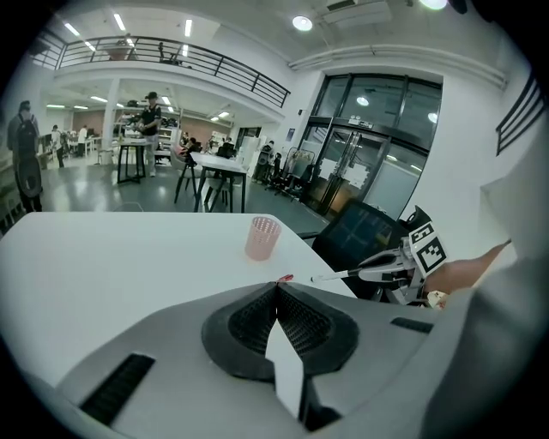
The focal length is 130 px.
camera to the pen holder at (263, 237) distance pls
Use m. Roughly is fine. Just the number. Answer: 0.3
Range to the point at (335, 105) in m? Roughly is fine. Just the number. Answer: 3.0
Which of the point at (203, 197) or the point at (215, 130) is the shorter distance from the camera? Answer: point at (203, 197)
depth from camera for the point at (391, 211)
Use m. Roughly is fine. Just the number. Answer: 2.2
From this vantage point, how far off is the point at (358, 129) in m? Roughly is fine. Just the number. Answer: 2.6
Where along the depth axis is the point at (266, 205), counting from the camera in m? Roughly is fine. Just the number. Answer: 2.9
